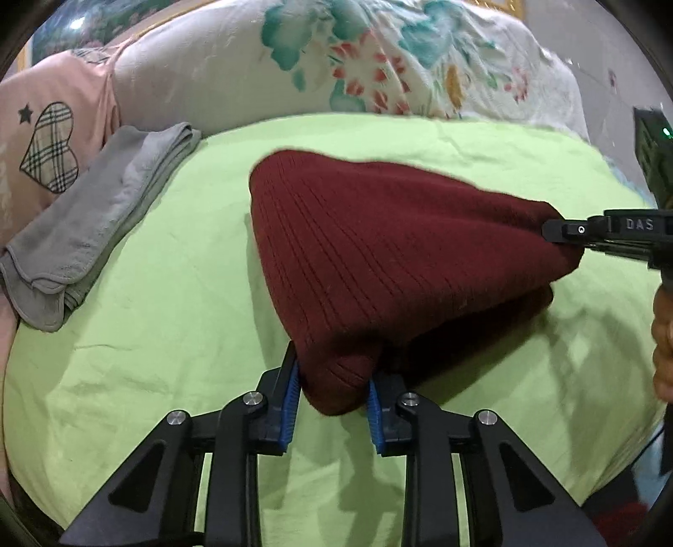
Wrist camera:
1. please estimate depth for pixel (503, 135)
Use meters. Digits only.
0.446
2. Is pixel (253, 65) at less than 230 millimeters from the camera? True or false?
False.
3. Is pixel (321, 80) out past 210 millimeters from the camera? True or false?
True.
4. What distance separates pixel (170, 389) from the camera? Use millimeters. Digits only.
148
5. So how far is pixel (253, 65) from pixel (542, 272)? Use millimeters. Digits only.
616
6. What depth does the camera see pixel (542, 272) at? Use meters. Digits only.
0.134
